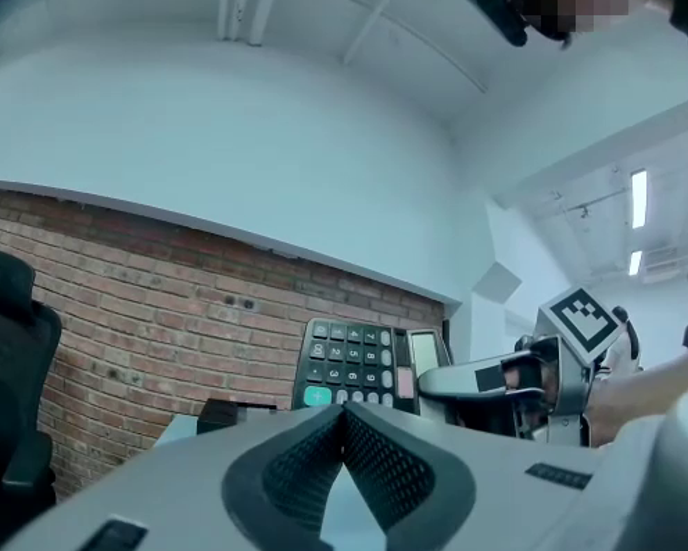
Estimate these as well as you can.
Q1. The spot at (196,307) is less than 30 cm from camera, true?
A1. No.

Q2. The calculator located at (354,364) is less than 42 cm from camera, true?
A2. Yes.

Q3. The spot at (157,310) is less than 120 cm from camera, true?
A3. Yes.

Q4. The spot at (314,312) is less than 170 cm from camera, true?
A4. Yes.

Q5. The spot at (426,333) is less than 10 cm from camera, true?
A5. No.

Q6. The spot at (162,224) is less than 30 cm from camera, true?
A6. No.

